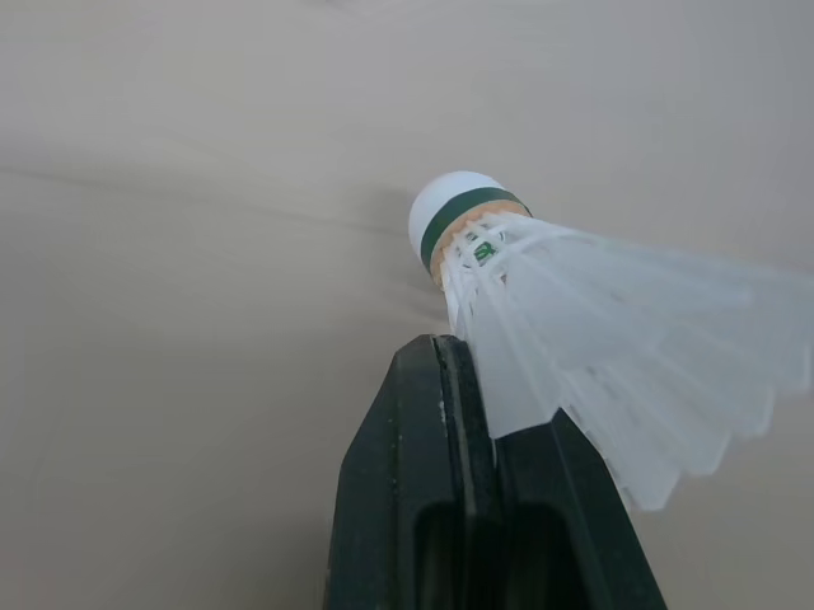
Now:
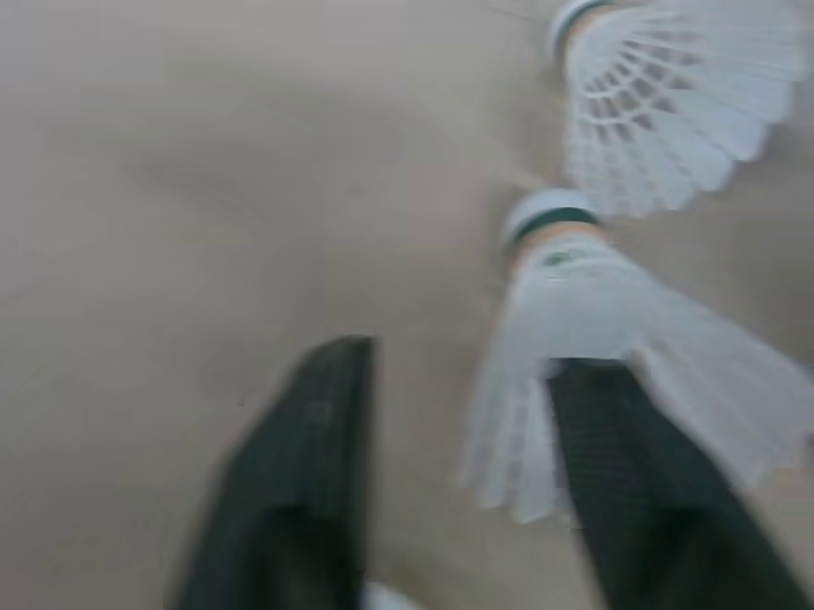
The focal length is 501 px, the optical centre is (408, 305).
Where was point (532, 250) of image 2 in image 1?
moved
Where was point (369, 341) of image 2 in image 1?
moved
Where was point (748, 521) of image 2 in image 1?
on the gripper
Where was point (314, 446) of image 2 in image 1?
on the gripper
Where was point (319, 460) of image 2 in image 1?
on the gripper
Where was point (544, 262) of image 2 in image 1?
moved
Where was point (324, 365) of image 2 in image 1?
on the gripper
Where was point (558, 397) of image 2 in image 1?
on the gripper
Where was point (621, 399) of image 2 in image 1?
on the gripper
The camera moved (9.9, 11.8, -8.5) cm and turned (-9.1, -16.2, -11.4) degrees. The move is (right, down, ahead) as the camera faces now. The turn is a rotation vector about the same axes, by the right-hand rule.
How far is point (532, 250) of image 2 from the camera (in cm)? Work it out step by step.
Same point in image 1: it moved, so can't triangulate
Depth by eye: about 11.9 cm
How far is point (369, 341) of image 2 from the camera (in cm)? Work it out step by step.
Same point in image 1: it moved, so can't triangulate
Depth by eye: about 8.8 cm
